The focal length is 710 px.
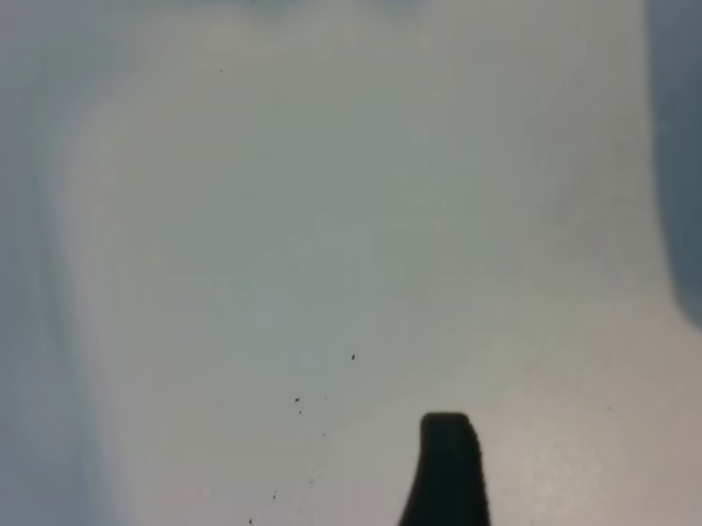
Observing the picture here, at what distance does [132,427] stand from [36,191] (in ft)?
0.317

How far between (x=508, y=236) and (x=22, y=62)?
0.609 feet

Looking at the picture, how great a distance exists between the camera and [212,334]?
26.5 cm

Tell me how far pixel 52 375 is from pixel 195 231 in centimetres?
8.2

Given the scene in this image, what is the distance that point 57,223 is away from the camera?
0.267 metres

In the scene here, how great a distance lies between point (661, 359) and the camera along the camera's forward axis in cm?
25.0

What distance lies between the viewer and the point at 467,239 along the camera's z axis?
248mm

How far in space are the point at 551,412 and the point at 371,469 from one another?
0.068m

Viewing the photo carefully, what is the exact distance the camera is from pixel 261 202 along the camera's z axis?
0.835 feet

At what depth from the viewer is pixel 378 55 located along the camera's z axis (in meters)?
0.242

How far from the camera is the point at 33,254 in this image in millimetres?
270

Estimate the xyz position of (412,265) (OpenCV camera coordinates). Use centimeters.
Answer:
(2.2, 0.1, 25.1)

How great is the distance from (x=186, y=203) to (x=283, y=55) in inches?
2.53

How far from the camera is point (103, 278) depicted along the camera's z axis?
26.8cm

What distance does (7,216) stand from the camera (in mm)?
269

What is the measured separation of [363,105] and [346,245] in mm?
50

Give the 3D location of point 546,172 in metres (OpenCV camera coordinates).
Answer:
(0.067, -0.031, 0.242)

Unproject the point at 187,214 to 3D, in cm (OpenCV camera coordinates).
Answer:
(-6.0, -1.8, 25.9)
